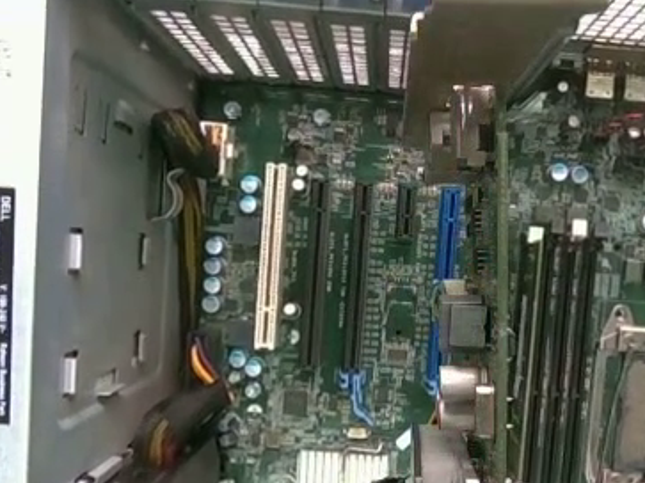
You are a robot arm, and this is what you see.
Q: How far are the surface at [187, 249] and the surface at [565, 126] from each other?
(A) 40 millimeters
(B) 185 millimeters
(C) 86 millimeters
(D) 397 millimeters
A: B
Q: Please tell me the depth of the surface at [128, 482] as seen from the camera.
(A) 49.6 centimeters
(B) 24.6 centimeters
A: B
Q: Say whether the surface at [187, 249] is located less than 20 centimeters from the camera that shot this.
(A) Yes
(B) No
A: B
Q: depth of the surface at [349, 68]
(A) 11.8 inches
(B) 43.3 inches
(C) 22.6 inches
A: A
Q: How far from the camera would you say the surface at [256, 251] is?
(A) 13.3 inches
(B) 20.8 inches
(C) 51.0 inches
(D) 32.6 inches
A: A
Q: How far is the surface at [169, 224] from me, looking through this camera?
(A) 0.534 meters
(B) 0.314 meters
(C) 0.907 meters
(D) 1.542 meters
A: B
